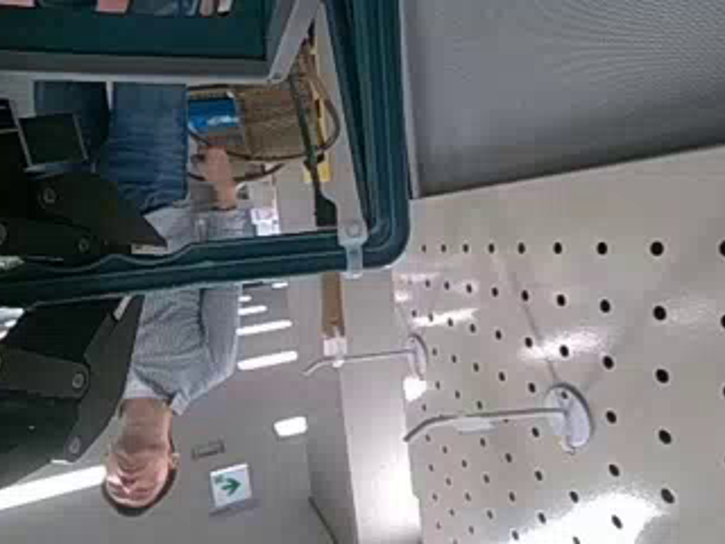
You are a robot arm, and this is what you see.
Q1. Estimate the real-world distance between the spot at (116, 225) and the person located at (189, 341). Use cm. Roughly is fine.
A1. Around 130cm

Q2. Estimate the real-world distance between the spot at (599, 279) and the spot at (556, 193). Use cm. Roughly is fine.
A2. Around 5cm

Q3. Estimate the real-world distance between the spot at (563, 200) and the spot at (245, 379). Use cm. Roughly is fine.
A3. Around 335cm

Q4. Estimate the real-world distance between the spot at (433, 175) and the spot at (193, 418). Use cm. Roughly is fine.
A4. Around 316cm

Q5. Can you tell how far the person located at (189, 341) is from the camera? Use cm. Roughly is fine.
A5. Around 134cm

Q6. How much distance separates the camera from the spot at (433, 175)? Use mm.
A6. Around 430mm

